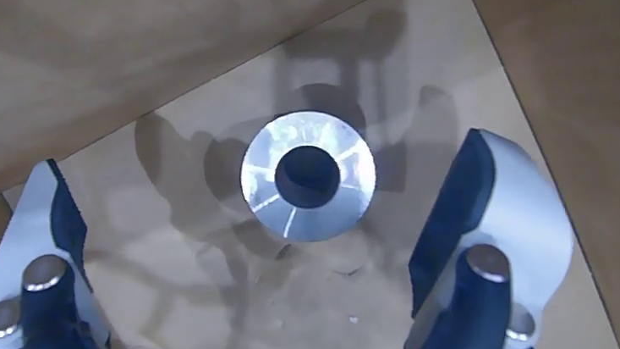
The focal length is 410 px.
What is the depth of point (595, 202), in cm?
14.0
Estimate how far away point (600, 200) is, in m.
0.137
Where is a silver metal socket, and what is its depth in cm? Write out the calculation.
Pixel: (355, 173)
Endpoints: (276, 235), (340, 119)
Apparent size = √((340 − 276)² + (235 − 119)²) = 132 px
True size ≈ 4.0 cm
Distance from the camera = focal length × true size / apparent size = 410 × 4.0 / 132 = 12.4 cm
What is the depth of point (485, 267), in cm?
7.2
